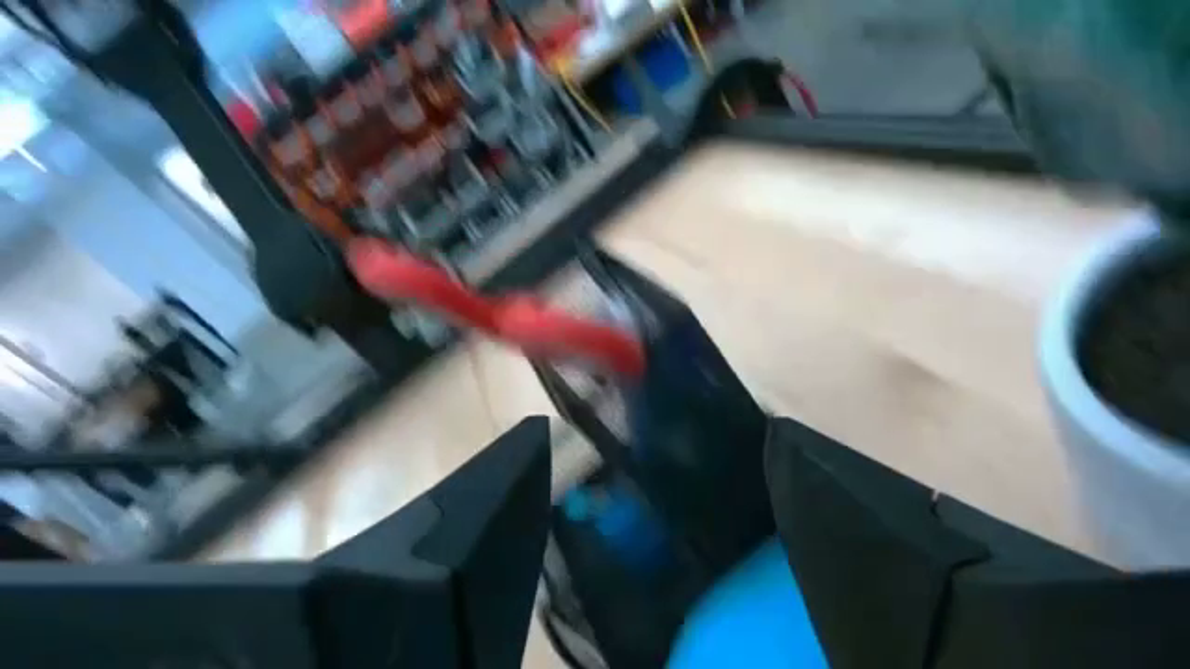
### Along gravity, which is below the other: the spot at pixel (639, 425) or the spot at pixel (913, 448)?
the spot at pixel (913, 448)

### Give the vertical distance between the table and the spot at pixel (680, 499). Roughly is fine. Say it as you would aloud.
five centimetres

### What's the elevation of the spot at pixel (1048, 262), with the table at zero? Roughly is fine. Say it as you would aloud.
zero centimetres

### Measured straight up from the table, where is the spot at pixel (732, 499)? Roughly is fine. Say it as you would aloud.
four centimetres

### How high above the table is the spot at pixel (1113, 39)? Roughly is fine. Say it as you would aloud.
fifteen centimetres

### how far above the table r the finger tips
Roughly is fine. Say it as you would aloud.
thirteen centimetres

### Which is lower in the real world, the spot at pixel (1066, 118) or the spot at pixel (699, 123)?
the spot at pixel (699, 123)

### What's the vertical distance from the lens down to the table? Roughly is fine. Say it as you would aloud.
twenty centimetres

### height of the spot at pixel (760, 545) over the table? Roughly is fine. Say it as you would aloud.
two centimetres

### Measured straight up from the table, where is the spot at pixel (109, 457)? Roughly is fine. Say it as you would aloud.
twelve centimetres

